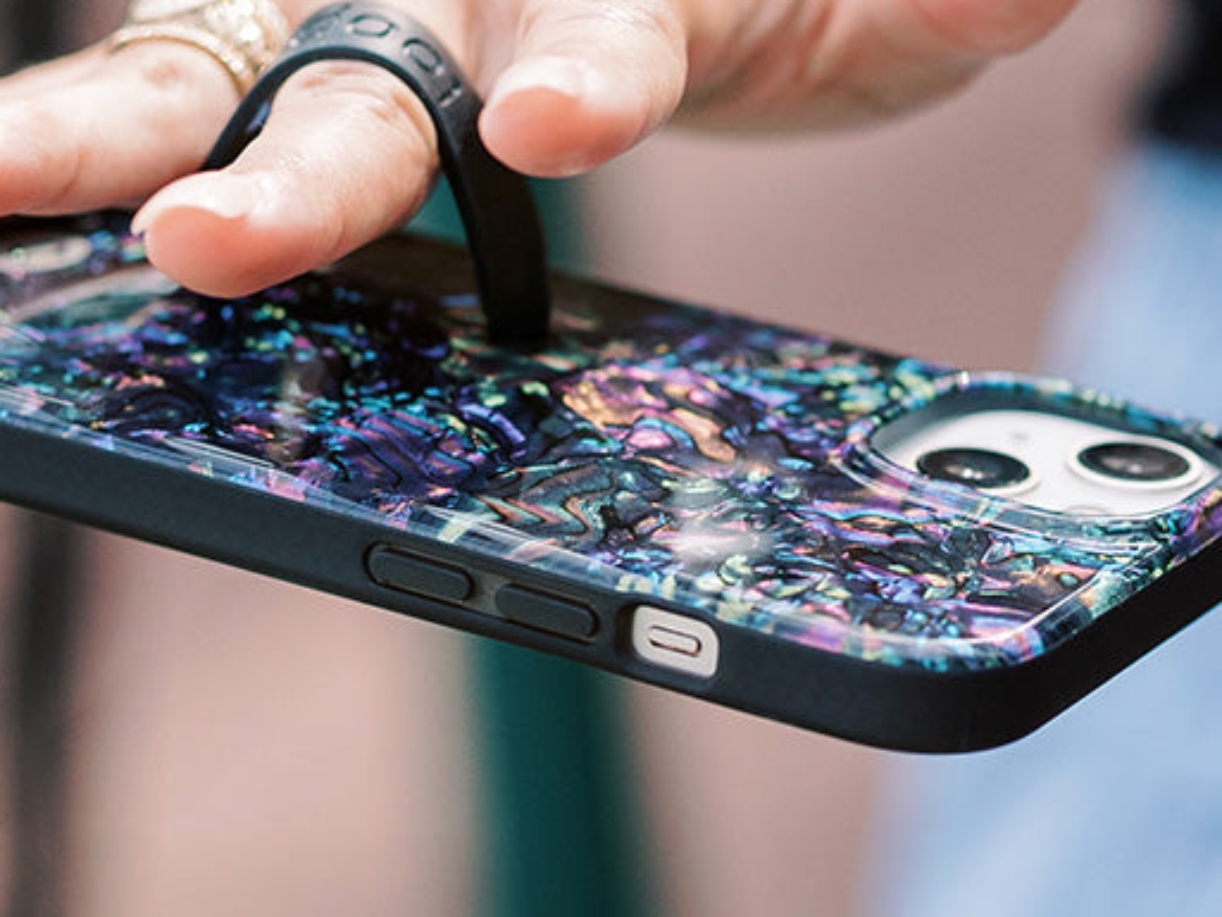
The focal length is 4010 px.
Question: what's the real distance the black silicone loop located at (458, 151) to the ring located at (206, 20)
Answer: approximately 1.4 inches

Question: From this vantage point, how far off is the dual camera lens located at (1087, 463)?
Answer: approximately 15.2 inches

